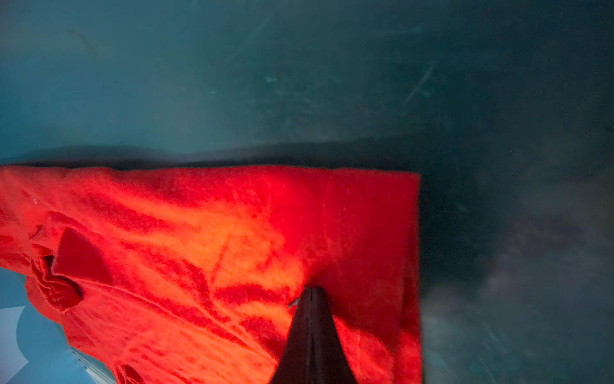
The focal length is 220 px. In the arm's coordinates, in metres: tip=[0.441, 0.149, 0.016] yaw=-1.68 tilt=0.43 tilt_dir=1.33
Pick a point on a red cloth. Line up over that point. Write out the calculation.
Red cloth: at (167, 261)
Where the gripper would land: (310, 296)
Gap right in the picture ≈ -0.088 m
Gap up in the picture ≈ -0.006 m (measured parallel to the ground, though from here the point appears above the landing spot)
Picture right, in the arm's axes = (cos(yaw), sin(yaw)) = (cos(-1.68), sin(-1.68)) = (-0.109, -0.994)
Picture up, in the arm's axes = (-sin(yaw), cos(yaw)) = (0.994, -0.109)
Move = gap right × picture right + gap up × picture up = -0.088 × (-0.109, -0.994) + (-0.006) × (0.994, -0.109) = (0.004, 0.088) m
Goal = tip + move = (0.441, 0.149) + (0.004, 0.088) = (0.445, 0.237) m
Distance to move = √(0.004² + 0.088²) = 0.088 m
Lined up to begin with (within 0.02 m)? 0.088 ≥ 0.02, so no
